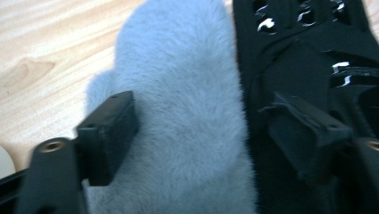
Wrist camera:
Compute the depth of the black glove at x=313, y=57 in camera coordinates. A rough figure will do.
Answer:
around 5 inches
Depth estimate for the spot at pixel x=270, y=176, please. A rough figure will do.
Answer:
around 4 inches
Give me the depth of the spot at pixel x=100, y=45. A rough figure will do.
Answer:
around 6 inches
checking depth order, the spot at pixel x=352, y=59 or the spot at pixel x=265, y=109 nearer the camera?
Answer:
the spot at pixel x=265, y=109
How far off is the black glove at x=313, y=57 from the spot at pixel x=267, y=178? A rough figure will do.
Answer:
around 3 inches
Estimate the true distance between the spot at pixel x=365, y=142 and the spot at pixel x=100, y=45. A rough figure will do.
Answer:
around 7 inches
